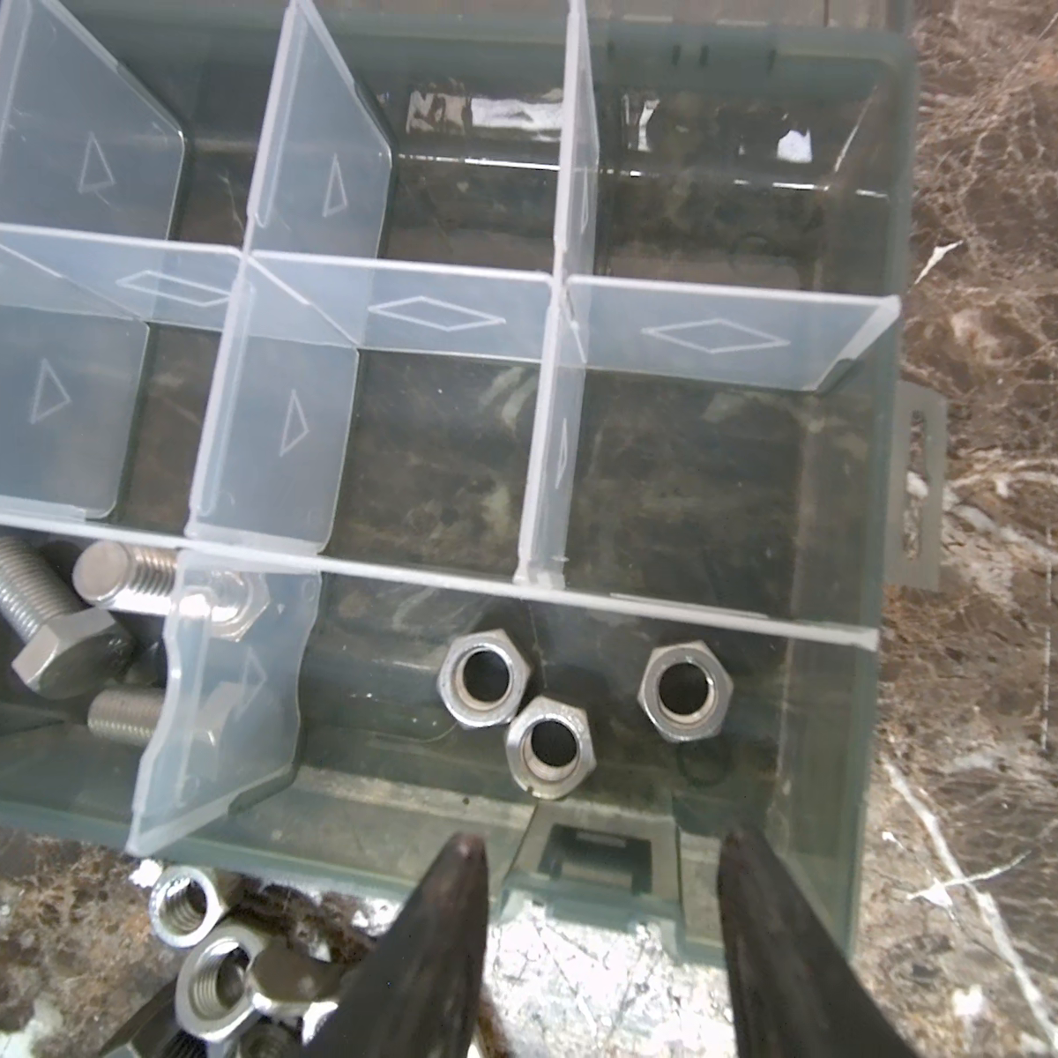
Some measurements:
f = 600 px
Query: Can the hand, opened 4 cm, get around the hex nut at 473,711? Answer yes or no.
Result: yes
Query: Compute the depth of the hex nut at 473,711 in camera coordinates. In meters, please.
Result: about 0.162 m
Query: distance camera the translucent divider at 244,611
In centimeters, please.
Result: about 14.6 cm
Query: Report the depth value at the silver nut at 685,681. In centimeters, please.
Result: about 17.3 cm
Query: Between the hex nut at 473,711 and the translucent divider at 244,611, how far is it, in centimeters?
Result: about 6.2 cm
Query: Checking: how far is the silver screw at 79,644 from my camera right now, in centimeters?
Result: about 16.5 cm
